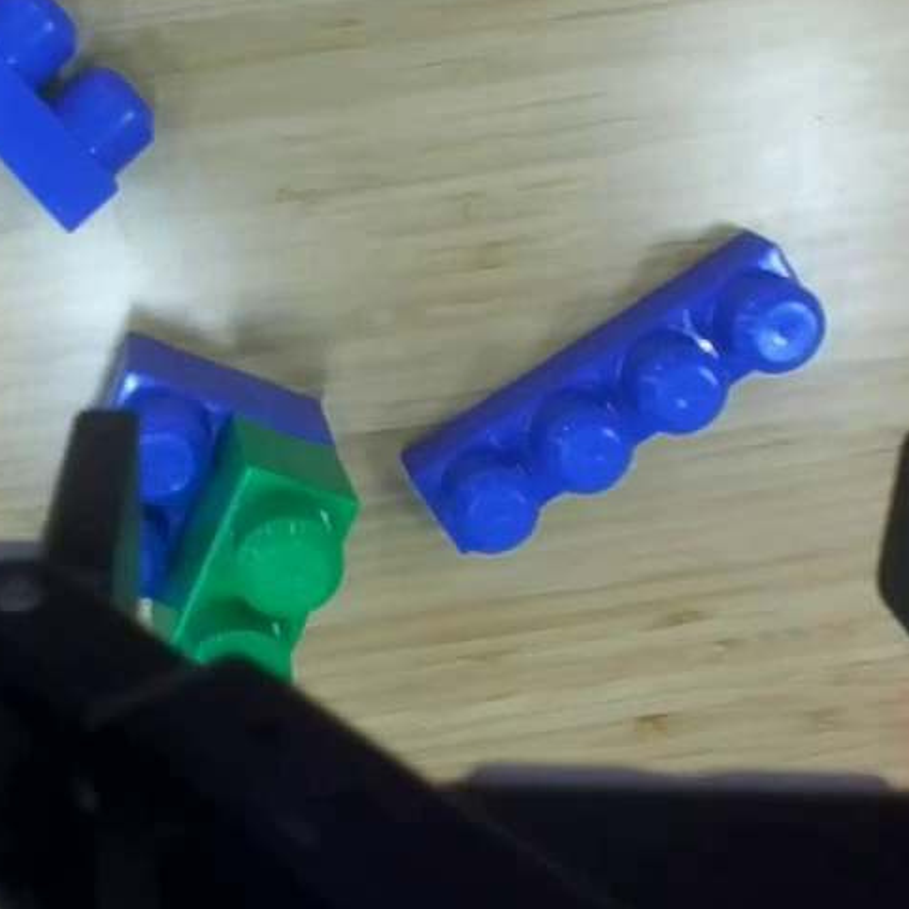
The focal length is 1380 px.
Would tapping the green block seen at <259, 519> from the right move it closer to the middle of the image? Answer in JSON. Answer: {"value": "no"}
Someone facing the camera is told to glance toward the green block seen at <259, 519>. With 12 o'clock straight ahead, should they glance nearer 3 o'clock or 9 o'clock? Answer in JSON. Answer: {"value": "3 o'clock"}
